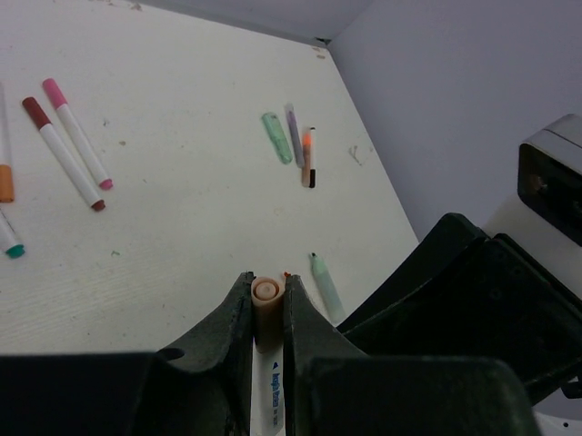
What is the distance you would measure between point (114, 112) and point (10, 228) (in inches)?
6.60

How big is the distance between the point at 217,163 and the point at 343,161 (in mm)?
281

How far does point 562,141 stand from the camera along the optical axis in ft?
0.440

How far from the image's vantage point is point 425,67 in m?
0.722

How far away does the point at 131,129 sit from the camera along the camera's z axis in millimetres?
398

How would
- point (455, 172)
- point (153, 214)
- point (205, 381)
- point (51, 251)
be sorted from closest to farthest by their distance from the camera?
point (205, 381)
point (51, 251)
point (153, 214)
point (455, 172)

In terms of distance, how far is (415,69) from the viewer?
0.735m

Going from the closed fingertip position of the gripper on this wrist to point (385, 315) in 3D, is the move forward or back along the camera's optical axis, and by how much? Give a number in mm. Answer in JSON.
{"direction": "forward", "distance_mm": 25}

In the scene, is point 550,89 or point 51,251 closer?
point 51,251

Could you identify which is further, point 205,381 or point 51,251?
point 51,251

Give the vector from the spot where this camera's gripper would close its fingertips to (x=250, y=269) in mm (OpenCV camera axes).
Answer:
(-49, 36, 290)

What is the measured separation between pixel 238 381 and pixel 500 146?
28.63 inches

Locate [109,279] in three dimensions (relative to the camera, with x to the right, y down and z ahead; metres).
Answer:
(-0.174, 0.055, 0.328)

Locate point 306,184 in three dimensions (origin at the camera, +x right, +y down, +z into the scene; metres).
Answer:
(0.016, -0.057, 0.568)

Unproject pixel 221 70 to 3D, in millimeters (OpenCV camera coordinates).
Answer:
(-114, -228, 534)

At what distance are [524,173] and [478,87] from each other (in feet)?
2.029

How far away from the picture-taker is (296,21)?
720mm

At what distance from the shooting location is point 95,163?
353mm

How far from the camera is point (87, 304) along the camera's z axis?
0.309 meters

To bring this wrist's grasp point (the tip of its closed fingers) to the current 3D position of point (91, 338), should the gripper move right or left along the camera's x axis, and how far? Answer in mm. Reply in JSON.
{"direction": "left", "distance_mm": 168}

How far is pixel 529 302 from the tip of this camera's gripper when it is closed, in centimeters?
10.7

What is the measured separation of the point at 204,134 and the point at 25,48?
0.648 feet

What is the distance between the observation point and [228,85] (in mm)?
532

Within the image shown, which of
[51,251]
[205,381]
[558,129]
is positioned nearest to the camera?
[205,381]

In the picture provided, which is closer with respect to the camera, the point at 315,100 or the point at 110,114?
the point at 110,114

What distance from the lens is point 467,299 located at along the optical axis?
169mm

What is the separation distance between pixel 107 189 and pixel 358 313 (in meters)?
0.295
